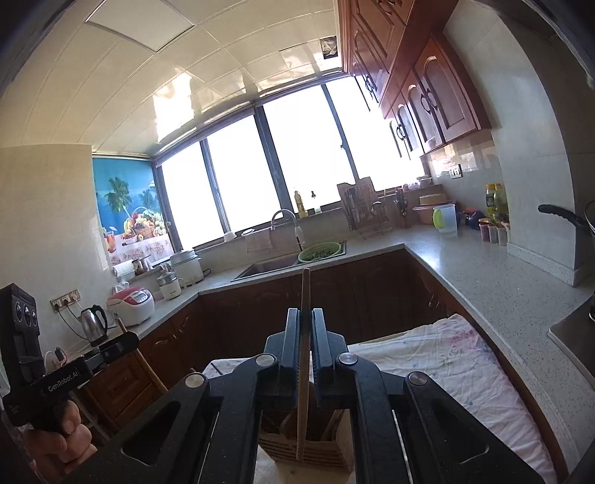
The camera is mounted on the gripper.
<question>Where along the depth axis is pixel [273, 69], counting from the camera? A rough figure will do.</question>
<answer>1.4 metres</answer>
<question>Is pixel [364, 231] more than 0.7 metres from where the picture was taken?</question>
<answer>yes</answer>
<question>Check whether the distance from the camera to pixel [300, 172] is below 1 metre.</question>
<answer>no</answer>
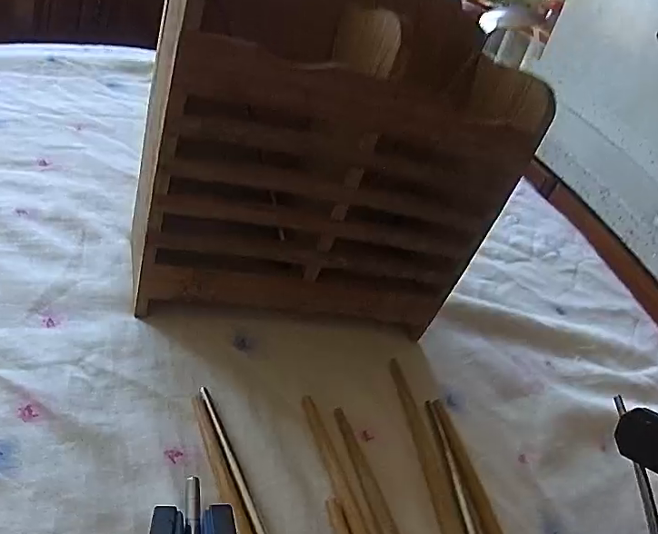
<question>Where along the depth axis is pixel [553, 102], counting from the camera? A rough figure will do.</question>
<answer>0.2 metres</answer>
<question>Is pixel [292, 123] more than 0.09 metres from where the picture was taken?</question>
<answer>yes</answer>
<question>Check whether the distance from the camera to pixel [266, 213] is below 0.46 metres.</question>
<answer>yes</answer>
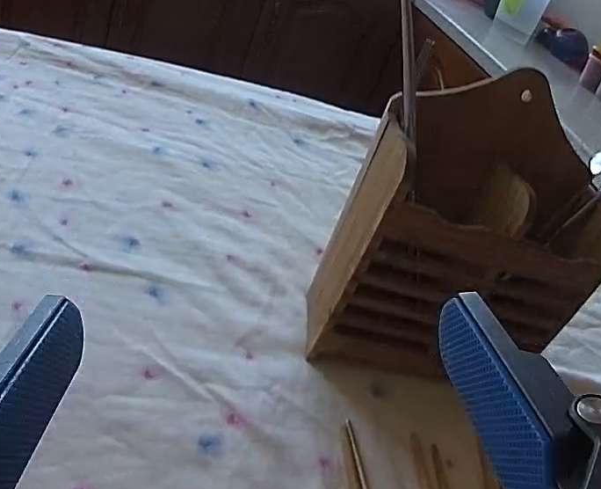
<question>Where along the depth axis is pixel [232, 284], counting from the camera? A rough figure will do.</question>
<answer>0.3 metres</answer>
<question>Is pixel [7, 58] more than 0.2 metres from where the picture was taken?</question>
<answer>yes</answer>
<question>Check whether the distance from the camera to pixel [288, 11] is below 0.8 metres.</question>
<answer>no</answer>
